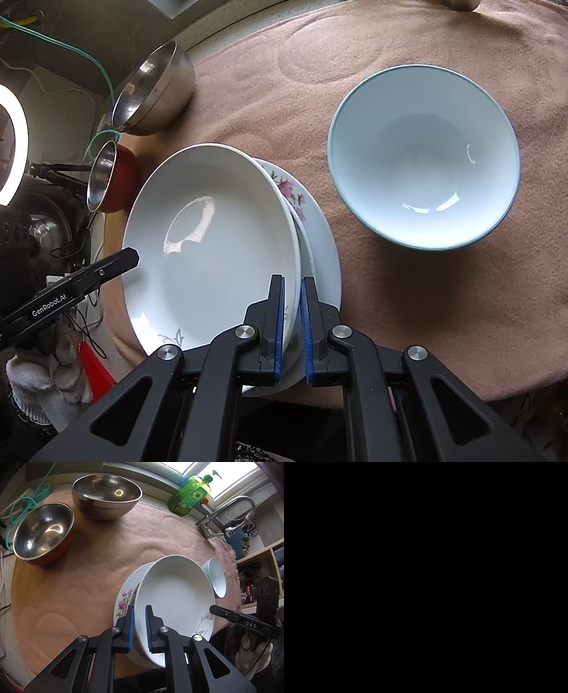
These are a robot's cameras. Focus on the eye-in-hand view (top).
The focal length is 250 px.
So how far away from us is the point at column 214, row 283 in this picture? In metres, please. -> 0.175 m
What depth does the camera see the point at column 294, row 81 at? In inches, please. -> 8.4 in
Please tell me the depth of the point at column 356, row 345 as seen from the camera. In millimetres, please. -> 71 mm
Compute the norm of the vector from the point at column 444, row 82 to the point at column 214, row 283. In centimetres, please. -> 20.5 cm
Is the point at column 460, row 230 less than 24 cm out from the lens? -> Yep
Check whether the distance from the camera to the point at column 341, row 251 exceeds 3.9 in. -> Yep
